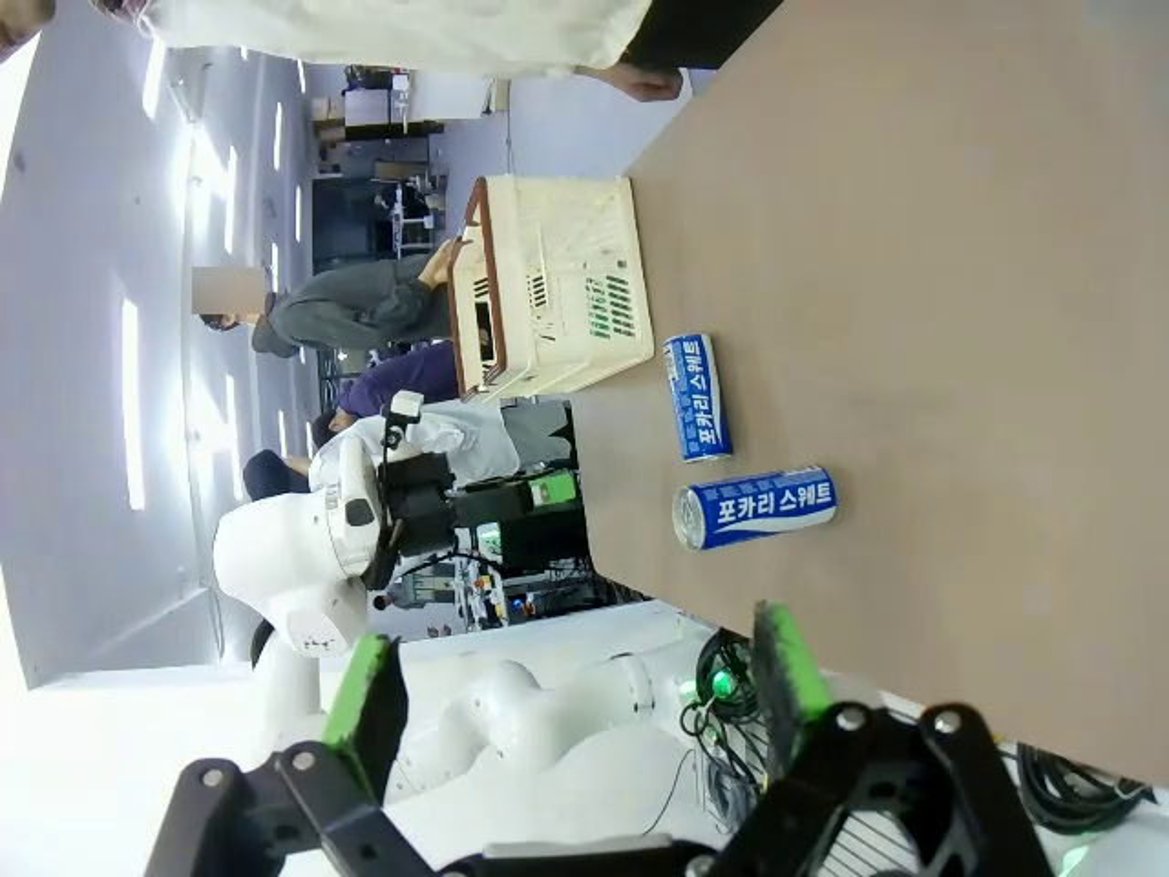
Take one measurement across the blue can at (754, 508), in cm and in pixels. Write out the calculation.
Real size: about 4.6 cm
Edge pixels: (750, 477), (759, 535)
Apparent size = sqrt((759 - 750)^2 + (535 - 477)^2) = 59 px
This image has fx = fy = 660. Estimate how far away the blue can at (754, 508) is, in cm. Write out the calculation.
Distance = focal length * real size / apparent size = 660 * 4.6 / 59 = 51.5 cm
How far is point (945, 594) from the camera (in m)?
0.408
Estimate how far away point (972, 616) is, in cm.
38.3
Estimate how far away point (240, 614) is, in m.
4.101
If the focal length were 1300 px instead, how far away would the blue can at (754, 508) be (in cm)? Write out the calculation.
Distance = focal length * real size / apparent size = 1300 * 4.6 / 59 = 101.4 cm
